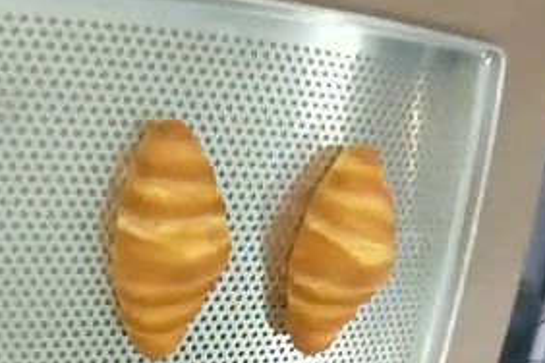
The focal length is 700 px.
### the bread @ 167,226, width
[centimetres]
6.9 centimetres.

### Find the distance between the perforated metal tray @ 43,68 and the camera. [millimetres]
380 millimetres.

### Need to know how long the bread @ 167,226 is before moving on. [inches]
5.5 inches.

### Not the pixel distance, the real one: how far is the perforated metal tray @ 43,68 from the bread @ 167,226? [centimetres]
11.2 centimetres.

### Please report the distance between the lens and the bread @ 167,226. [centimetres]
38.5 centimetres.

